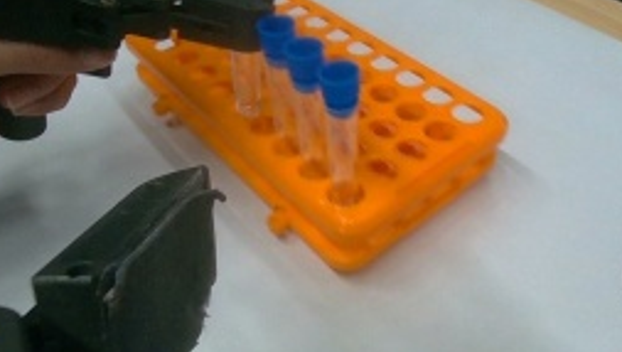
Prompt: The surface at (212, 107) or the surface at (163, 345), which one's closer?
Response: Should be the surface at (163, 345).

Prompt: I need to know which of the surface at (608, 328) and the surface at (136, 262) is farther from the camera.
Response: It would be the surface at (608, 328).

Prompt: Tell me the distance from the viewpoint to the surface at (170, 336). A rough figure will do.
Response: 81 mm from the camera.

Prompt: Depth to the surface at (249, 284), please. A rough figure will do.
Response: Estimated at 282 mm.

